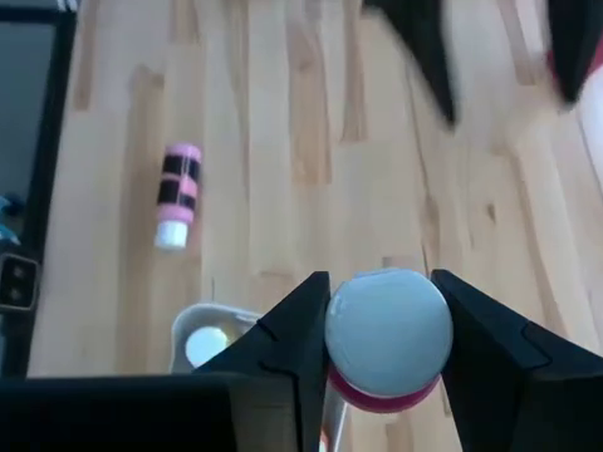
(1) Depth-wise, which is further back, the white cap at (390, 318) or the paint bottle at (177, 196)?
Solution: The paint bottle is farther.
